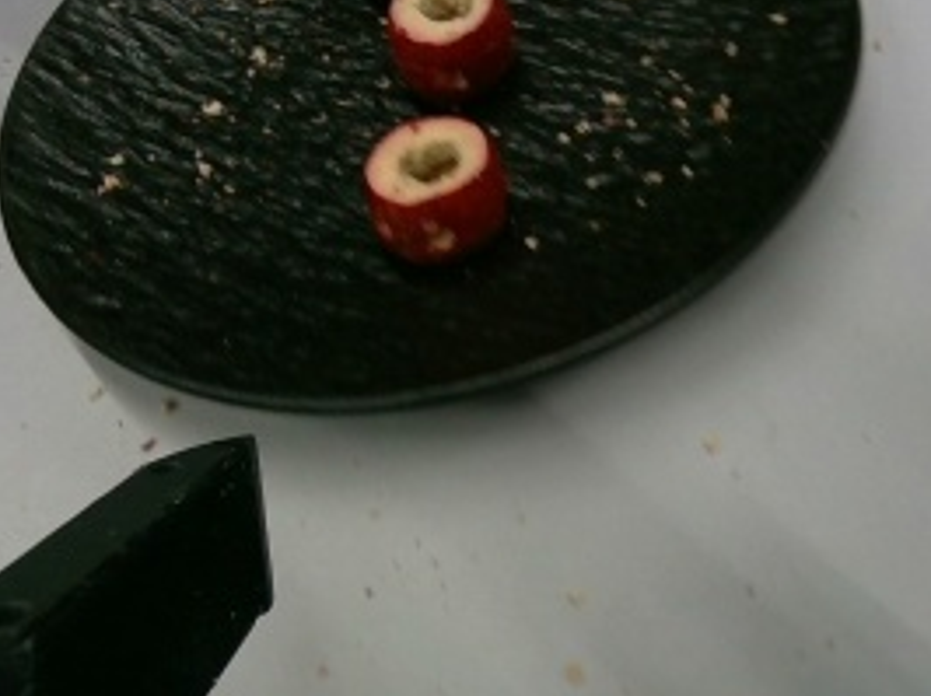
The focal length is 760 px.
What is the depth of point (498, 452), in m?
0.155
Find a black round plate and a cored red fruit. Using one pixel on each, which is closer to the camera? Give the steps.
Black round plate: at (208, 99), depth ≈ 20.0 cm
Cored red fruit: at (435, 173), depth ≈ 15.6 cm
Compare the depths: 15.6 < 20.0
Closer: cored red fruit
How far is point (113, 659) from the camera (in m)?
0.063
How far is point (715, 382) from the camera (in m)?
0.157
